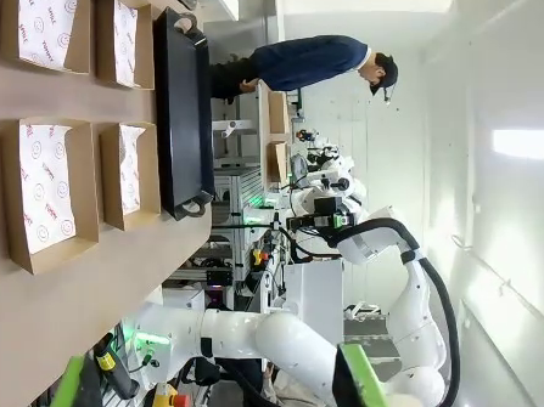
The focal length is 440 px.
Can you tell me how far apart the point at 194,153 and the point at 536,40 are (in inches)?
104.96

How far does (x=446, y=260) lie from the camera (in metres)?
4.160

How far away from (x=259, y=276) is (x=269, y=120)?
92.1cm

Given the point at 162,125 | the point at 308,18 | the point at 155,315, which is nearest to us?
the point at 162,125

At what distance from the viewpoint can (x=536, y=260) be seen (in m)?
2.600

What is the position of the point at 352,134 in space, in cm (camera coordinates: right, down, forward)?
(87.0, -74.4, 466.1)

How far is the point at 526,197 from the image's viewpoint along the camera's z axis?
9.044 ft

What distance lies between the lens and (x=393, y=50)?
14.667ft

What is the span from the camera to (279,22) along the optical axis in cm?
368.1

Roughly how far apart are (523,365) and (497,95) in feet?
6.642

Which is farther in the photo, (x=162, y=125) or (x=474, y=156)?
(x=474, y=156)

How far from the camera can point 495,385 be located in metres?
2.914

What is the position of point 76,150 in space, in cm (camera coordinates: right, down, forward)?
(-21.9, -6.1, 45.9)

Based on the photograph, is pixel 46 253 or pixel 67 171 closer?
pixel 46 253

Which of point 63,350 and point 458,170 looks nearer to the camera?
point 63,350

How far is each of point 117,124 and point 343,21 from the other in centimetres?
410.3

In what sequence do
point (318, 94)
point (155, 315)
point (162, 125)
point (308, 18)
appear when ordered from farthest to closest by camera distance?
point (318, 94) > point (308, 18) > point (155, 315) > point (162, 125)

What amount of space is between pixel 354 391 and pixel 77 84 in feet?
1.587

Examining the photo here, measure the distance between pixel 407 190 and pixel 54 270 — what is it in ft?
14.916

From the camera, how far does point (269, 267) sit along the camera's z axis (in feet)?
9.171

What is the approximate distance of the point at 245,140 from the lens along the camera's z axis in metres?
2.685

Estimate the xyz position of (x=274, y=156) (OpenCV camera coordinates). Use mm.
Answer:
(15, -266, 2462)

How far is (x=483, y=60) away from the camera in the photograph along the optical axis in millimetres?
3278
